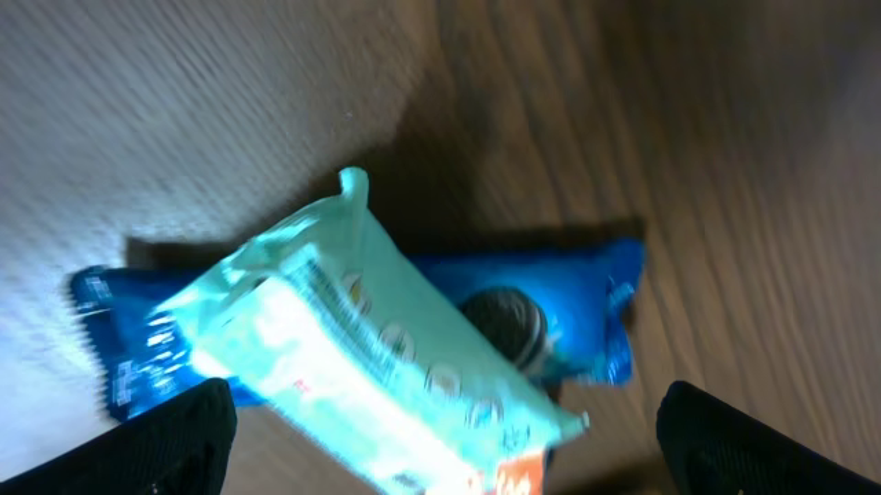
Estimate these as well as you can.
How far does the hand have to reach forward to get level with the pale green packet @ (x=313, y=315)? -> 24 millimetres.
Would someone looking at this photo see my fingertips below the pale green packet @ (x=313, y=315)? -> Yep.
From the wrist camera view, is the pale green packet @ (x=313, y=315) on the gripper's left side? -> Yep.
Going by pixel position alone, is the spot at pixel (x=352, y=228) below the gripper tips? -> Nope.
